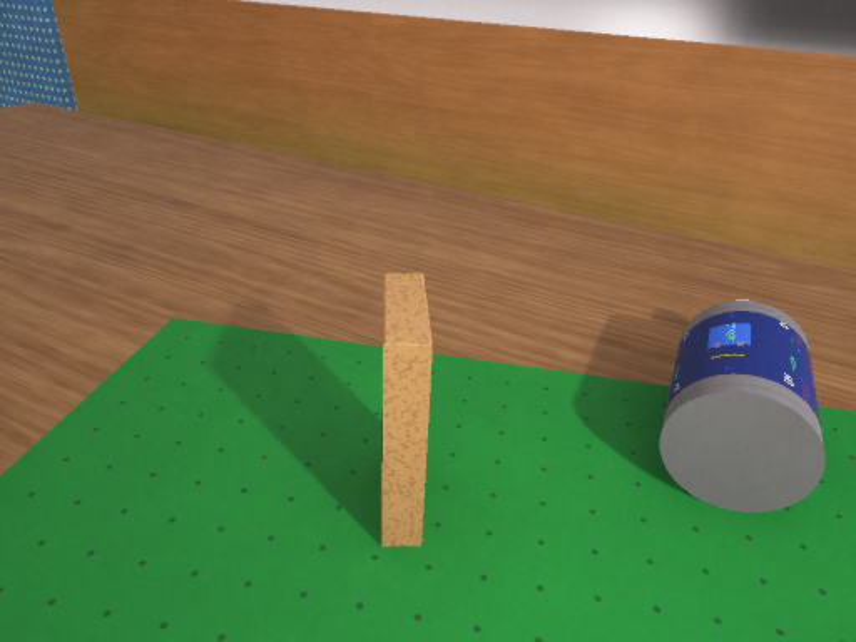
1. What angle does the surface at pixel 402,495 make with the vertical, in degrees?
0°
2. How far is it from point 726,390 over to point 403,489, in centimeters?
14.7 centimeters
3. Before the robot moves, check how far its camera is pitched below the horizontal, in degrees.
30°
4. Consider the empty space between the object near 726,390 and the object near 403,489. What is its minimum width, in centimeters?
11.4 centimeters
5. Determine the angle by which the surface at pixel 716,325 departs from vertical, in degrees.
54°
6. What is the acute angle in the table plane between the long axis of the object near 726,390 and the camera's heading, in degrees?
23°
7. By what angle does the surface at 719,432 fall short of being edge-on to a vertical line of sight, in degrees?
0°
